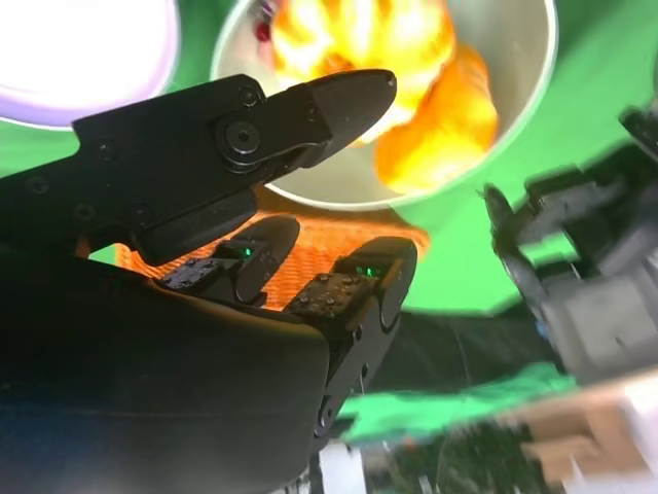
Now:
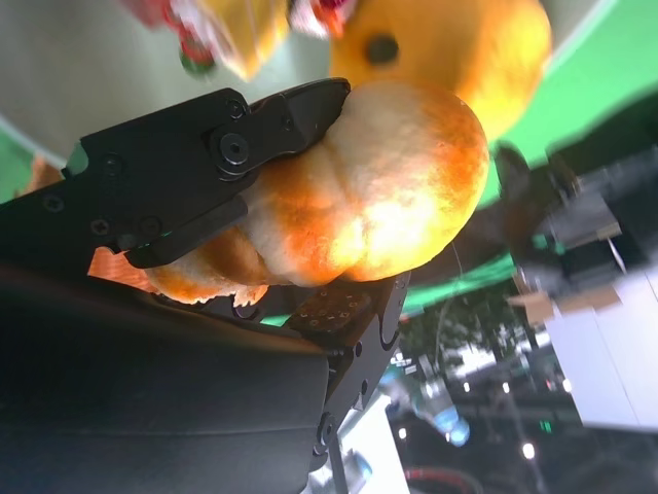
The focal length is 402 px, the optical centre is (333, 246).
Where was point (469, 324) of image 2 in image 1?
[479, 479]
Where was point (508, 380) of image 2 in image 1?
out of view
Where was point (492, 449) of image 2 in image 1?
out of view
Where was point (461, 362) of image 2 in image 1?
out of view
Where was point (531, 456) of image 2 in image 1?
out of view
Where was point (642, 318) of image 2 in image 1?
out of view
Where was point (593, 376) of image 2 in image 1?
out of view
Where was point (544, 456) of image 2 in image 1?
out of view
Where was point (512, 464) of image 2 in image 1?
out of view
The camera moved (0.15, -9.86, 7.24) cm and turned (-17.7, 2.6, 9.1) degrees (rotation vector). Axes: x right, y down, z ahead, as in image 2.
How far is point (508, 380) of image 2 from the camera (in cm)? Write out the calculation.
In image 1: out of view, so can't triangulate
Estimated depth: about 447.5 cm
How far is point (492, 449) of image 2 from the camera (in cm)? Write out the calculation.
In image 1: out of view, so can't triangulate
Estimated depth: about 455.3 cm
